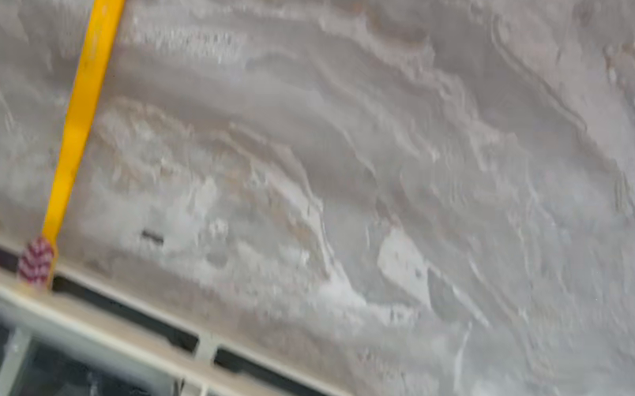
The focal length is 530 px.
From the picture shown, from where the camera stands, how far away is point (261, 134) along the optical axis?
0.253 m

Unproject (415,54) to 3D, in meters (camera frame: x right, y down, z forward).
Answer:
(0.044, -0.064, 0.269)

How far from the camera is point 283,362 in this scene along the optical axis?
0.772 feet

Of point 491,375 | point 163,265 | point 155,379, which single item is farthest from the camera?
point 491,375

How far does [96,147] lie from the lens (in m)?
0.240

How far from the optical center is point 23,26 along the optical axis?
0.783 ft

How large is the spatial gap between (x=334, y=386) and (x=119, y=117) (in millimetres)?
153

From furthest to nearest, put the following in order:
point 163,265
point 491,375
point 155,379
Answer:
point 491,375 → point 163,265 → point 155,379

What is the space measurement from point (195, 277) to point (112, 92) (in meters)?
0.092

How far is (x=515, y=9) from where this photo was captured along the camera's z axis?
0.914ft

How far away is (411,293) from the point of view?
0.259m

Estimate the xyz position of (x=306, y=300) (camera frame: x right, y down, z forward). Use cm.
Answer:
(-0.7, 4.5, 25.1)

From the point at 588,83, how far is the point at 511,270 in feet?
0.300

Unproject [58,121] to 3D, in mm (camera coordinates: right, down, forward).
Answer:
(-126, -35, 238)

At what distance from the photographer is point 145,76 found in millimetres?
247

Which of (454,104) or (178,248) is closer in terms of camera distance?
(178,248)

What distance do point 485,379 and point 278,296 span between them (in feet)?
0.338

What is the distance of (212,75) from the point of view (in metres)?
0.252

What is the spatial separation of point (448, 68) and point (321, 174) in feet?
0.255

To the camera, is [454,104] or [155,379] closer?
[155,379]

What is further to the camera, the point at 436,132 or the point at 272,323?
the point at 436,132

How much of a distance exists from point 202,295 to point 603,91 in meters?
0.211

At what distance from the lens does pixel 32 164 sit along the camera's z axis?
0.234 meters
